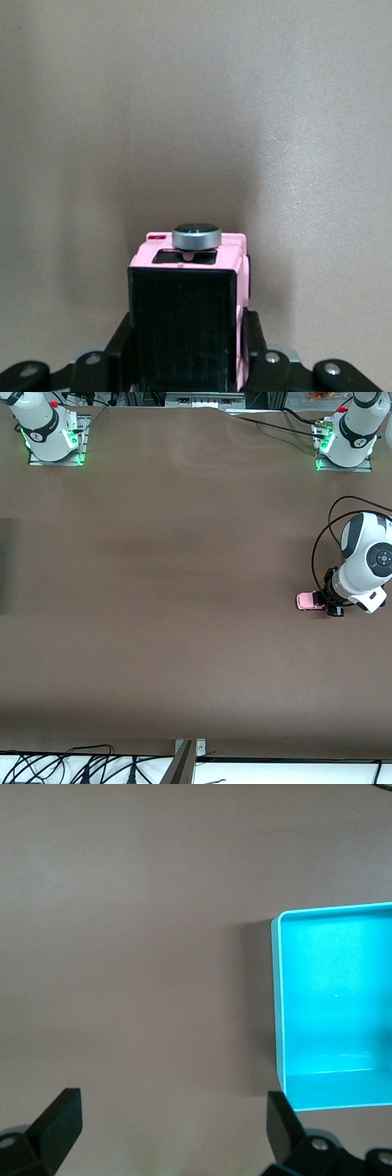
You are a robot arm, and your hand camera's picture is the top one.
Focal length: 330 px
Give me the longest visible dimension of the small round grey knob seen at column 197, row 235. [millimetres] Digits only.
=> 19
